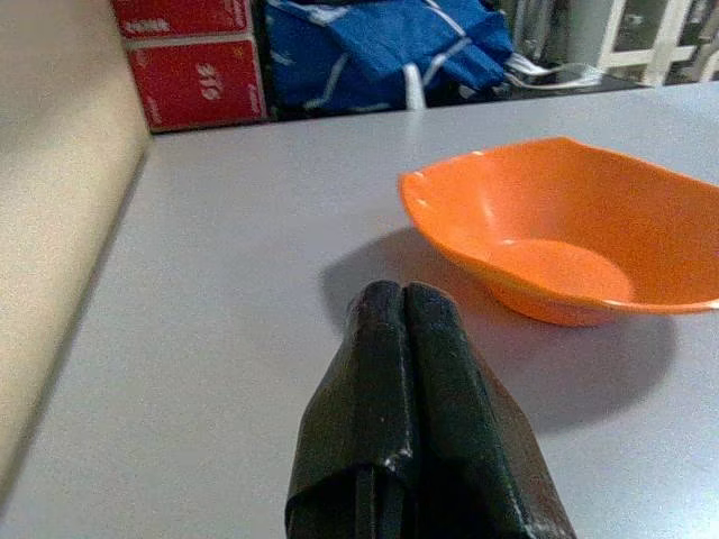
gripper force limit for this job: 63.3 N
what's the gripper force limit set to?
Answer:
63.3 N
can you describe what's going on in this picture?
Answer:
a dark gripper reaches in from the bottom over a smooth light grey surface, with an orange bowl to its right. a beige surface runs along the left side. in the back there are red boxes and something blue with white straps or cords.
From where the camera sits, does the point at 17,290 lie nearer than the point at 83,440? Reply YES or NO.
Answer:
NO
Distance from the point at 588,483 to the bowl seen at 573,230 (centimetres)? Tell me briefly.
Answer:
Straight line: 18.3 centimetres.
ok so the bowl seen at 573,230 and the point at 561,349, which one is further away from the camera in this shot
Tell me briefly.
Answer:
The bowl seen at 573,230 is the farther one.
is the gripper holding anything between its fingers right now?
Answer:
no, the gripper fingers are closed together with nothing visible between them.
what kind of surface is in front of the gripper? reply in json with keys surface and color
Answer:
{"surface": "smooth flat tabletop", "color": "light grey"}
